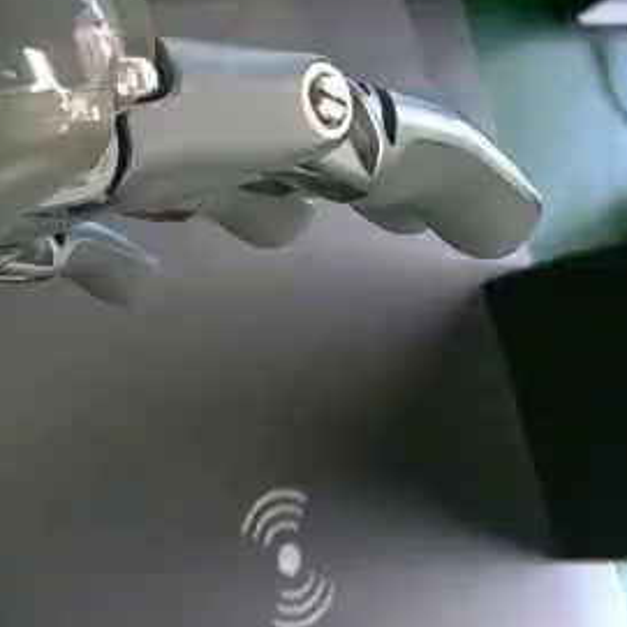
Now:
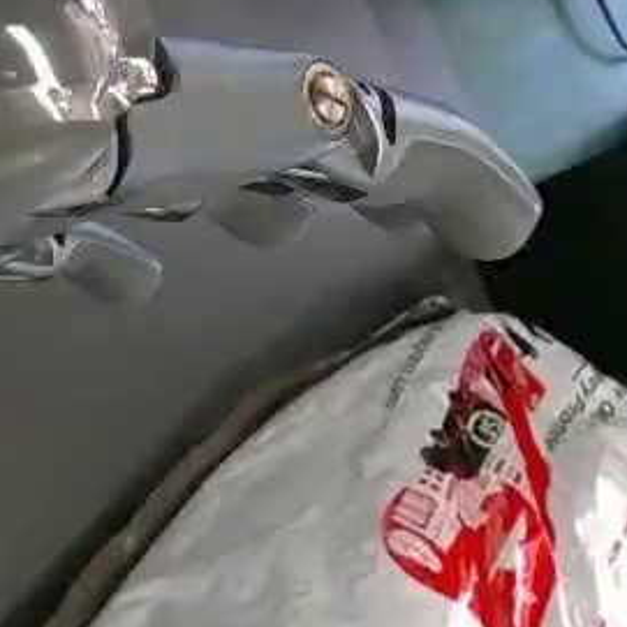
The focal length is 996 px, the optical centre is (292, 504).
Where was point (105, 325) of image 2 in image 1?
[134, 357]
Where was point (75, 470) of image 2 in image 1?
[89, 498]
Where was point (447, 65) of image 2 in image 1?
[492, 127]
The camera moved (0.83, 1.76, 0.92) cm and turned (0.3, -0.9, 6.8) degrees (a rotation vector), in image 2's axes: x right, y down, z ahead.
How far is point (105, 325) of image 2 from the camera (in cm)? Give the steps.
Same point in image 1: (134, 357)
Lens distortion: small
Corrected for the turn = (134, 357) rotated by (-0.3, 0.9, -6.8) degrees = (134, 381)
Disparity in y = 381 − 325 = 56 px
Pixels from centre = 381 − 504 = -123 px
Depth = (focal length × move down − pixels from centre × move ahead) ÷ disparity = (996 × 1.76 − (-123) × 0.92) ÷ 56 = (1752.96 − (-113.16)) ÷ 56 = 1866.12 ÷ 56 = 33.3 cm
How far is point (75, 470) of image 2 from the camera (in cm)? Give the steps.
Same point in image 1: (89, 498)
Lens distortion: small
Corrected for the turn = (89, 498) rotated by (-0.3, 0.9, -6.8) degrees = (106, 526)
Disparity in y = 526 − 470 = 56 px
Pixels from centre = 526 − 504 = 22 px
Depth = (focal length × move down − pixels from centre × move ahead) ÷ disparity = (996 × 1.76 − 22 × 0.92) ÷ 56 = (1752.96 − 20.24) ÷ 56 = 1732.72 ÷ 56 = 30.9 cm
